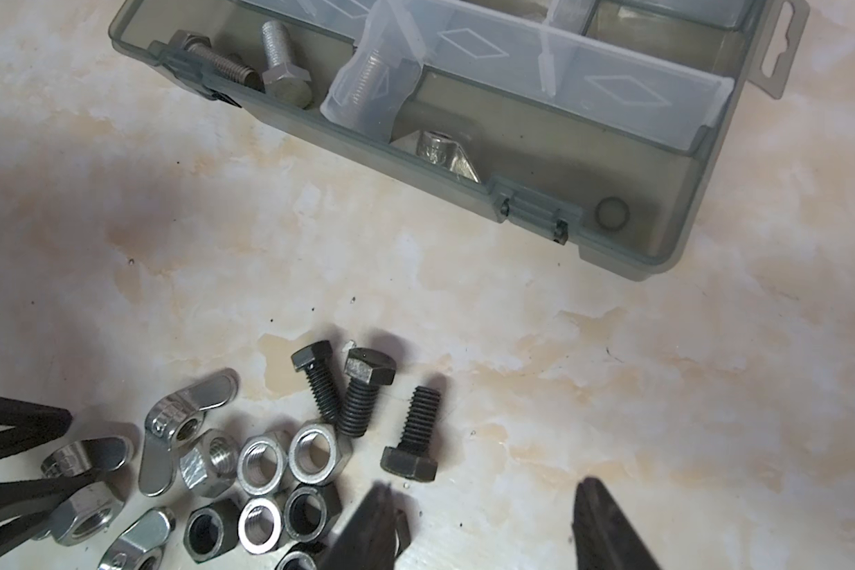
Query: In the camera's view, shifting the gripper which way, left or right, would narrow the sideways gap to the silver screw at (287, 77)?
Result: left
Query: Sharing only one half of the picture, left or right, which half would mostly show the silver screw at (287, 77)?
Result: left
